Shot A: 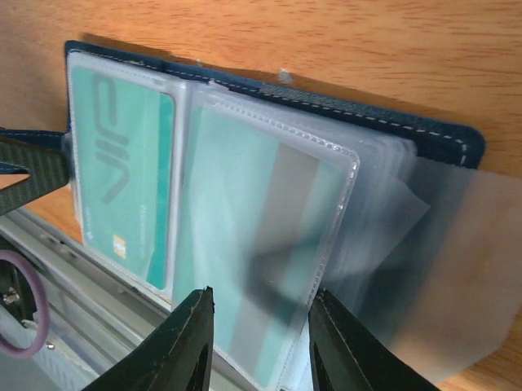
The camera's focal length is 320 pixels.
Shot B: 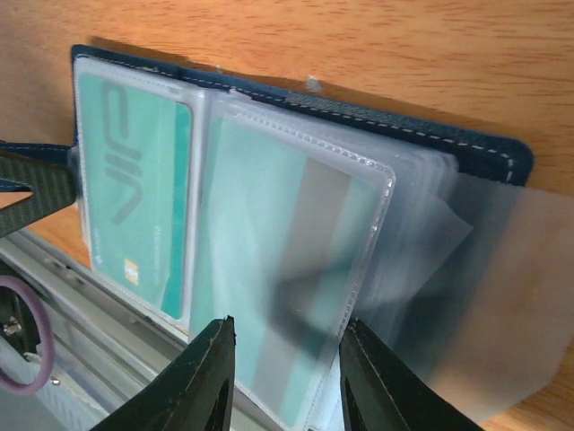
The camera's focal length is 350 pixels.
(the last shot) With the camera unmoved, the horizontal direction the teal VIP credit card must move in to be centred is right.
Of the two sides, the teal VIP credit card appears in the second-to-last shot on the left.
